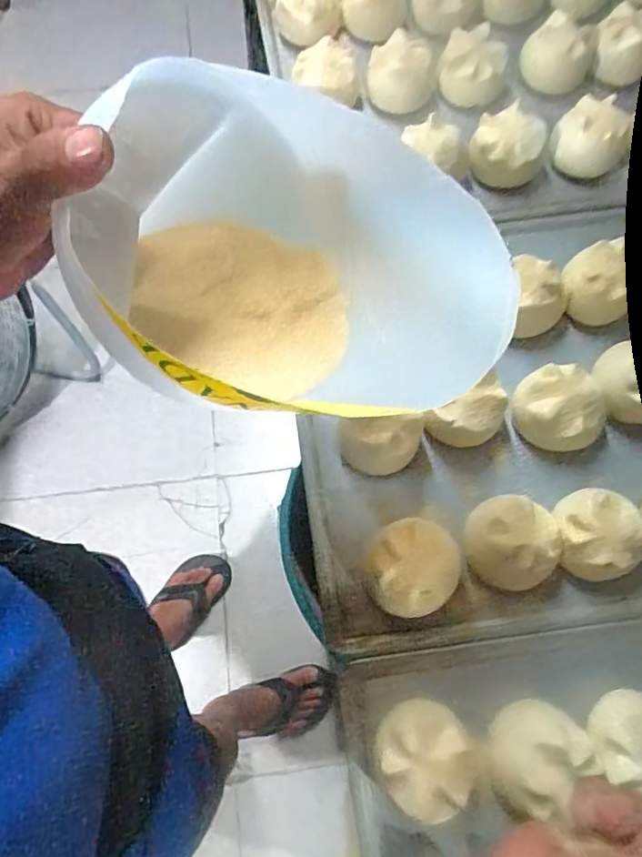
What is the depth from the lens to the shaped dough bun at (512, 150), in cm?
47.5
